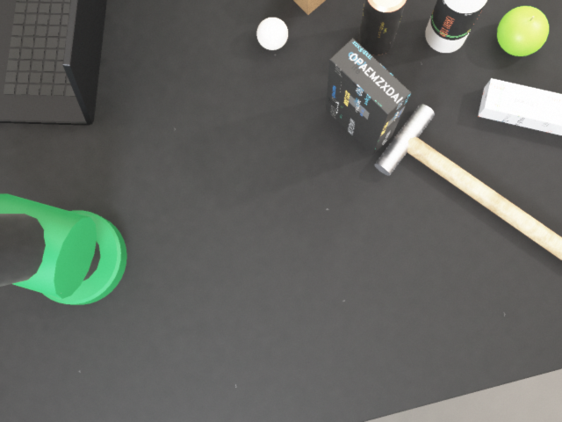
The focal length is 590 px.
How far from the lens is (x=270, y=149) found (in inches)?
34.25

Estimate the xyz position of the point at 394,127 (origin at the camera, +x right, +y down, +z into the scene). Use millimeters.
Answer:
(155, -115, 811)

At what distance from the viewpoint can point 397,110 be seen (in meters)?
0.720

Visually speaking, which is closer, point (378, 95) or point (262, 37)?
point (378, 95)

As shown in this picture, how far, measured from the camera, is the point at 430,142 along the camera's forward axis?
33.88 inches

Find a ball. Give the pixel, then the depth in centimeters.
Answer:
(272, 33), 85.6 centimeters

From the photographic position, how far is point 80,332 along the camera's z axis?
83.3 cm

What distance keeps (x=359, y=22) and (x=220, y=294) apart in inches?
17.94

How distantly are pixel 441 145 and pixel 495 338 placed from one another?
280 millimetres

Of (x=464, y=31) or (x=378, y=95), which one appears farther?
(x=464, y=31)

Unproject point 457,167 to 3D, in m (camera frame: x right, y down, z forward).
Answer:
(0.247, -0.061, 0.828)

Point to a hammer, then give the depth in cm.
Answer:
(462,179), 82.3 cm

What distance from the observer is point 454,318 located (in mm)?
813

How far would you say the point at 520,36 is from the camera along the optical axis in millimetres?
825

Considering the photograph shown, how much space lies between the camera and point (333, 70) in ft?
2.391

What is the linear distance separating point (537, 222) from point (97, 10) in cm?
68.0

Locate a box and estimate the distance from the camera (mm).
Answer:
(364, 96), 708 mm

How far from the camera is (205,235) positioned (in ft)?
2.791

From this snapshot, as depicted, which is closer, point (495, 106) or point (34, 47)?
point (495, 106)

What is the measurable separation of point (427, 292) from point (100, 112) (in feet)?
1.790
